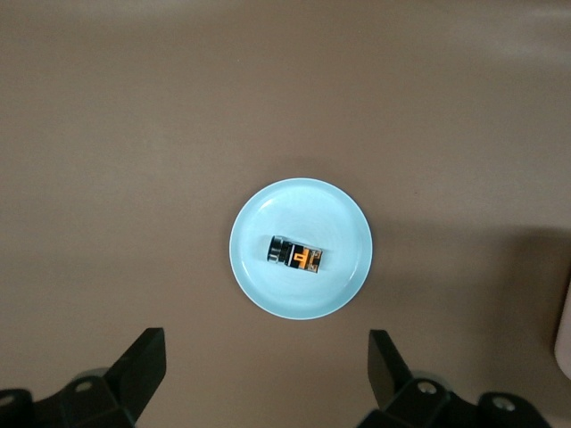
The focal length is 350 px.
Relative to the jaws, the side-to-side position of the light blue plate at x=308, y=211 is 36 millimetres to the right.
